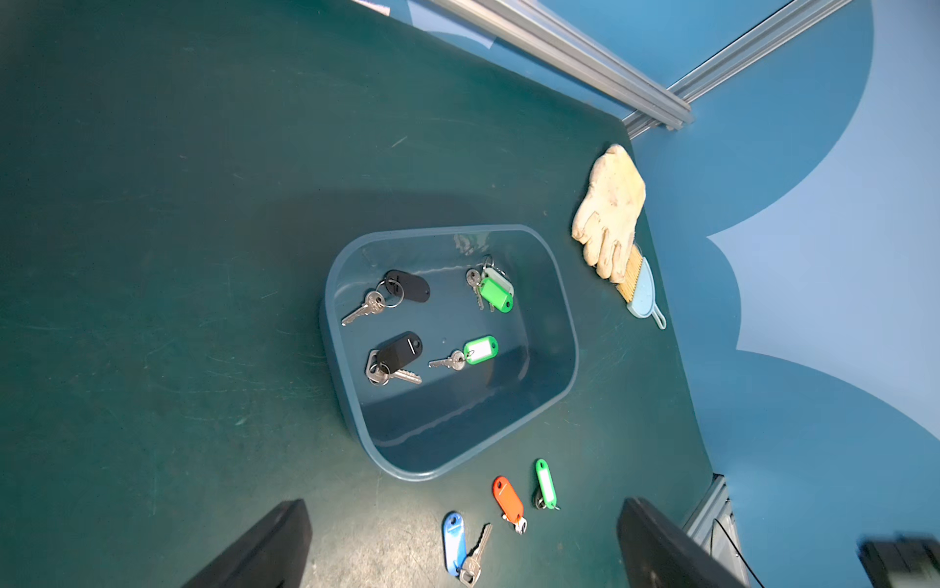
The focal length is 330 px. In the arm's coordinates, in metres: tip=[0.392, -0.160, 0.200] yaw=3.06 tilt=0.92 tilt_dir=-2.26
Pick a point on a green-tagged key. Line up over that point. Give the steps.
Green-tagged key: at (546, 499)
Going straight down, the gripper lands at: (313, 436)
Offset right in the image: about 0.244 m
Offset up in the image: about -0.077 m
Image right, in the arm's axes = (cos(yaw), sin(yaw)) = (cos(3.06), sin(3.06)) = (-0.997, 0.082)
Image up, in the arm's axes = (-sin(yaw), cos(yaw)) = (-0.082, -0.997)
Move = offset right * image right + offset up * image up = 0.244 * (-0.997, 0.082) + (-0.077) * (-0.082, -0.997) = (-0.237, 0.097) m
New position = tip + move = (0.392, -0.160) + (-0.237, 0.097) = (0.155, -0.063) m
Distance to move = sqrt((-0.237)^2 + 0.097^2) = 0.256 m
Lined up before moving (within 0.02 m)? 0.256 >= 0.02, so no
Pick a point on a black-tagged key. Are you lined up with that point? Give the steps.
Black-tagged key: at (412, 282)
Going straight down, the gripper lands at: (313, 436)
Offset right in the image: about 0.073 m
Offset up in the image: about 0.121 m
Image right, in the arm's axes = (cos(yaw), sin(yaw)) = (cos(3.06), sin(3.06)) = (-0.997, 0.082)
Image up, in the arm's axes = (-sin(yaw), cos(yaw)) = (-0.082, -0.997)
Move = offset right * image right + offset up * image up = 0.073 * (-0.997, 0.082) + 0.121 * (-0.082, -0.997) = (-0.083, -0.115) m
New position = tip + move = (0.392, -0.160) + (-0.083, -0.115) = (0.309, -0.275) m
Distance to move = sqrt((-0.083)^2 + (-0.115)^2) = 0.142 m
Lined up (within 0.02 m)? 0.142 >= 0.02, so no
